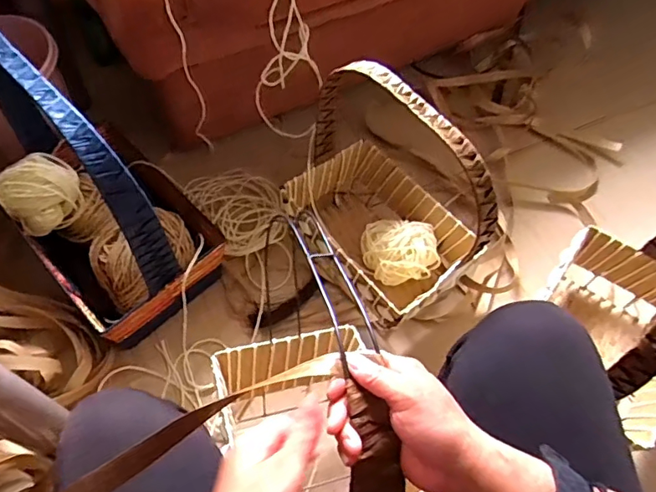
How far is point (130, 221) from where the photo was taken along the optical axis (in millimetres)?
687

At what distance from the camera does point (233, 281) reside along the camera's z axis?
41.71 inches

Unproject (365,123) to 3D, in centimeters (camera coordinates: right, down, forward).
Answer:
(9.5, -31.9, 135.8)

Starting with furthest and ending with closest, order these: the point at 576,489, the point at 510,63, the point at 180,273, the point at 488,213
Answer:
the point at 510,63
the point at 180,273
the point at 488,213
the point at 576,489

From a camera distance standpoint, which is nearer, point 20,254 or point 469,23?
point 20,254

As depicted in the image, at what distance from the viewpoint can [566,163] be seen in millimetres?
1360

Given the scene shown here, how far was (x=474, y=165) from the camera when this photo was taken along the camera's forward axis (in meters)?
0.736

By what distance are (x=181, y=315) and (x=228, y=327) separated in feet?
0.321

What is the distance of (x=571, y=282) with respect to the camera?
1144 millimetres

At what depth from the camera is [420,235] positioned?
1011 millimetres

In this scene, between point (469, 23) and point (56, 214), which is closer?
point (56, 214)

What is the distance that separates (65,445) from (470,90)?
4.107ft

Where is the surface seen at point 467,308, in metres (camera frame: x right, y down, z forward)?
(0.280, 0.126, 1.074)

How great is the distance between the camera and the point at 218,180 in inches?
47.08

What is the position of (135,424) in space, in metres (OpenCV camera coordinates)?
(-0.190, 0.176, 0.496)

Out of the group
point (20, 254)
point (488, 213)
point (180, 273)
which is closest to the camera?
point (488, 213)

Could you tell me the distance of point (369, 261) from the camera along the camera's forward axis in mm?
1048

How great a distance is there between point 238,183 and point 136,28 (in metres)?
0.409

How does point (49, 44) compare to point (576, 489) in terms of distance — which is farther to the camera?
point (49, 44)

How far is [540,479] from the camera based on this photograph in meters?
0.360

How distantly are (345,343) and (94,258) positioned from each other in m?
0.499

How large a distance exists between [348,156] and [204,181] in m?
0.344

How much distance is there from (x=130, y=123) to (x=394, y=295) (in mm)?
804
